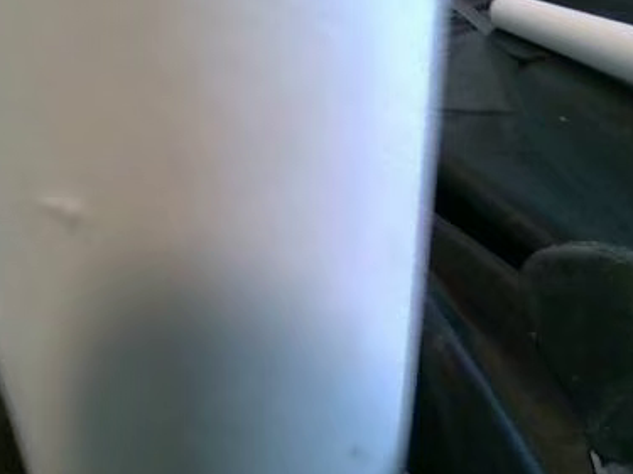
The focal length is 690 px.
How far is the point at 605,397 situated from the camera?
76mm

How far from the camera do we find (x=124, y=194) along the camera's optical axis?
51 millimetres

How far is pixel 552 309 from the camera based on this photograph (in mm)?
86

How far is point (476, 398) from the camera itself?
6.9 cm

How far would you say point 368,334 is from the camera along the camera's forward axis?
61mm

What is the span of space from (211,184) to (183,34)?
0.44 inches

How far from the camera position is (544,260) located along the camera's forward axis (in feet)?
0.324

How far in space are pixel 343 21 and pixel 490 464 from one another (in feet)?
0.140

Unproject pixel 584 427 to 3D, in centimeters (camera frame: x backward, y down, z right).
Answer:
(-7.6, 2.1, 2.9)

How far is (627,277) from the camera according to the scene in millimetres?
79

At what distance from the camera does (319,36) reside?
2.04 inches

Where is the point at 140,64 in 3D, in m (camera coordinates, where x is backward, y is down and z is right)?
(-0.047, -0.012, -0.012)

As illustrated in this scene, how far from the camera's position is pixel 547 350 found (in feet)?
0.277

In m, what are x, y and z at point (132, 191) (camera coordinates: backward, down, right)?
(-0.051, -0.003, -0.014)
